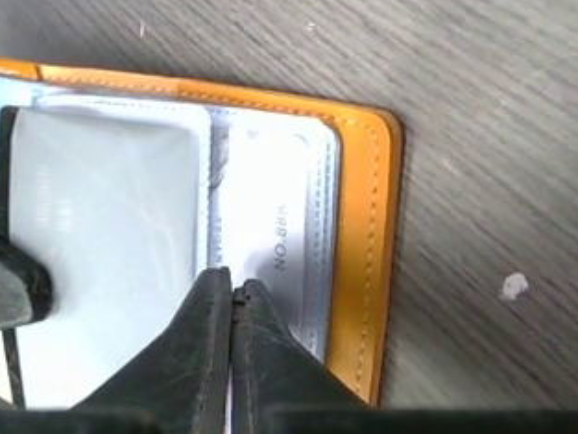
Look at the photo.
Of point x=556, y=416 and point x=462, y=386, the one in front from the camera's view is point x=556, y=416.
From the viewpoint of this photo, point x=237, y=268 is 151 mm away.
The photo places point x=527, y=180 at a depth of 113 mm.
In the real scene, point x=331, y=106 and point x=527, y=180 are separated by 39 mm, point to point.
The camera is separated from point x=338, y=333 by 143 mm.
The distance separating point x=237, y=268 and point x=462, y=386 is roughly 50 mm.
The distance between the lens and point x=412, y=47 is 124 mm.
